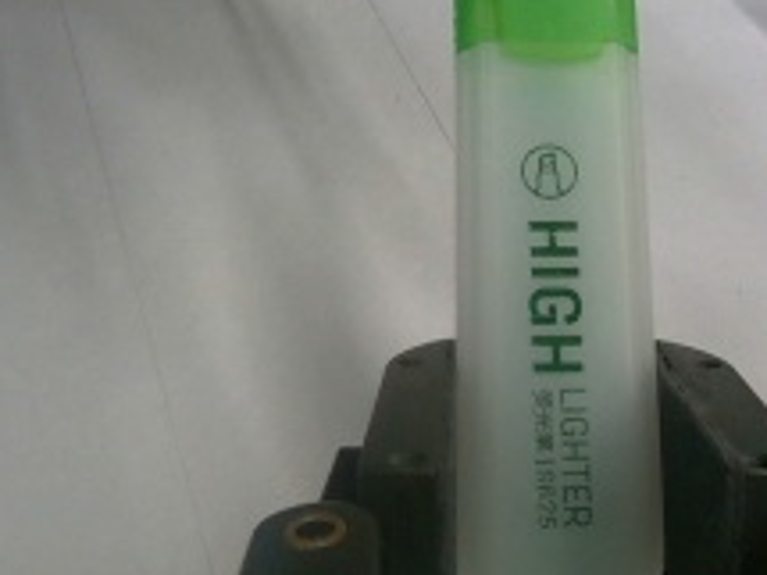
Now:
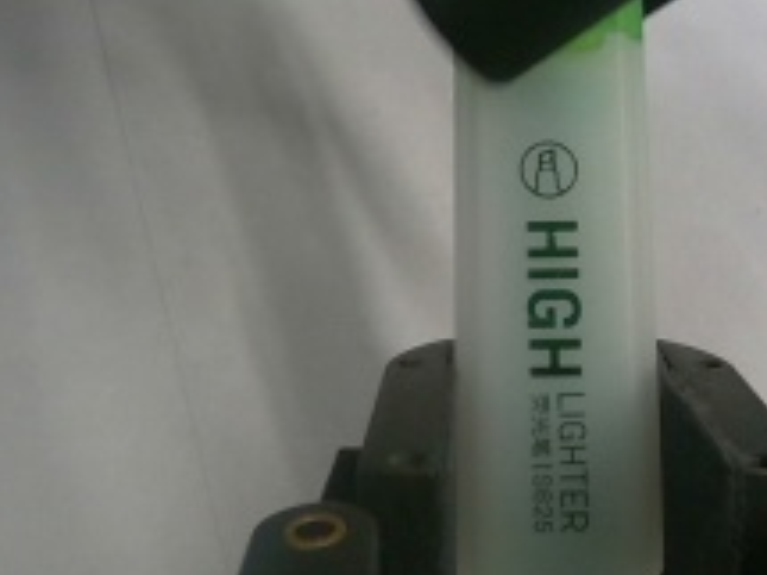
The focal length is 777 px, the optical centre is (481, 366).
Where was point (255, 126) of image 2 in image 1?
[217, 151]
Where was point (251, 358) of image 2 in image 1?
[219, 351]
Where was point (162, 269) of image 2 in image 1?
[140, 282]
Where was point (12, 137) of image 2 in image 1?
[9, 182]
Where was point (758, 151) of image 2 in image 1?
[684, 125]
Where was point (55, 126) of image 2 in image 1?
[45, 169]
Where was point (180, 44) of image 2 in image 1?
[149, 85]
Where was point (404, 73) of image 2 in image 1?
[350, 88]
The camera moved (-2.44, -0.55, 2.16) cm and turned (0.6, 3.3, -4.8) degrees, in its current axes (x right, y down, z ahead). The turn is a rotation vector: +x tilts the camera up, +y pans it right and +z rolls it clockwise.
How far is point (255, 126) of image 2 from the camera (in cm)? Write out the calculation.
Same point in image 1: (217, 151)
Lens distortion: small
With the camera's turn undone = (217, 151) rotated by (-0.6, -3.3, 4.8) degrees = (186, 132)
Disparity in x = 186 − 255 = -69 px
Pixels from centre = 186 − 481 = -295 px
Depth = (focal length × move right − pixels from centre × move ahead) / disparity = (777 × (-2.44) − (-295) × 2.16) / (-69) = (-1895.88 − (-637.2)) / (-69) = -1258.68 / (-69) = 18.2 cm
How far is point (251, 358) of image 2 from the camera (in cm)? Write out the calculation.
Same point in image 1: (219, 351)
Lens distortion: small
With the camera's turn undone = (219, 351) rotated by (-0.6, -3.3, 4.8) degrees = (170, 335)
Disparity in x = 170 − 251 = -81 px
Pixels from centre = 170 − 481 = -311 px
Depth = (focal length × move right − pixels from centre × move ahead) / disparity = (777 × (-2.44) − (-311) × 2.16) / (-81) = (-1895.88 − (-671.76)) / (-81) = -1224.12 / (-81) = 15.1 cm
